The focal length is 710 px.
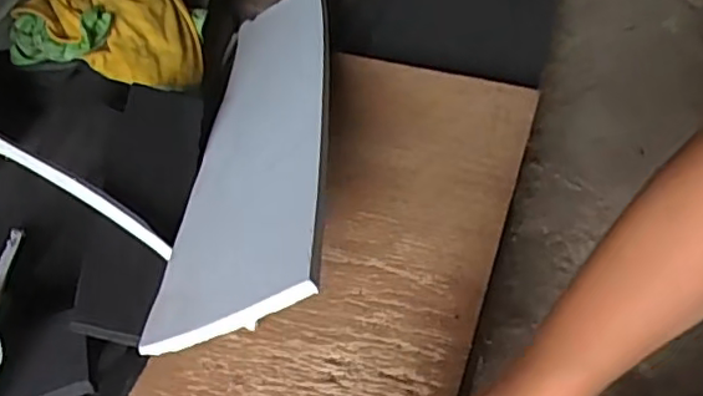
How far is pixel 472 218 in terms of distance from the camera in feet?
2.088

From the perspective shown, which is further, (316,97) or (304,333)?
(316,97)

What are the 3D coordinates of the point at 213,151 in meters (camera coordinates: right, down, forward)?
(-0.131, -0.044, 0.662)

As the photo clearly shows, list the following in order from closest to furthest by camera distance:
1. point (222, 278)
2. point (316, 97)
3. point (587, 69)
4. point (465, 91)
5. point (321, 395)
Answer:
point (222, 278) < point (321, 395) < point (316, 97) < point (465, 91) < point (587, 69)

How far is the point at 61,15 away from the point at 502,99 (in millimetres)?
464

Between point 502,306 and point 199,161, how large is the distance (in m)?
0.309

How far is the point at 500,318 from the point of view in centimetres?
66.9

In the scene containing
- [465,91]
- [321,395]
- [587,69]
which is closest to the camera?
[321,395]

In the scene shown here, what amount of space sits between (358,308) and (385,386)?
68mm

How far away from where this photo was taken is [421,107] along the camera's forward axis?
0.715 meters

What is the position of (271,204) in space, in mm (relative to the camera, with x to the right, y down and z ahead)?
(-61, 5, 540)

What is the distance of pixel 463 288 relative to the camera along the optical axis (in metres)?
0.587

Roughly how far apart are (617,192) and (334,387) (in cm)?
40.1

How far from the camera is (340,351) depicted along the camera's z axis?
550 mm

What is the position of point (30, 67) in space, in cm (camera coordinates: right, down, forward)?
(-34.7, -14.1, 72.8)

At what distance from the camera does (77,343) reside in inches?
20.13

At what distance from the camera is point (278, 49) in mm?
787

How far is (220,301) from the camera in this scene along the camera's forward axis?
1.507 feet

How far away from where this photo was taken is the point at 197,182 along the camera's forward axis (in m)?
0.620

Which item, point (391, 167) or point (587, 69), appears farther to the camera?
point (587, 69)

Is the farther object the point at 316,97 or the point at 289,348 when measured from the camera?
the point at 316,97

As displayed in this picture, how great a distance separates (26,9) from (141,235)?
32.5 cm

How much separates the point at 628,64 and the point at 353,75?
0.408 metres
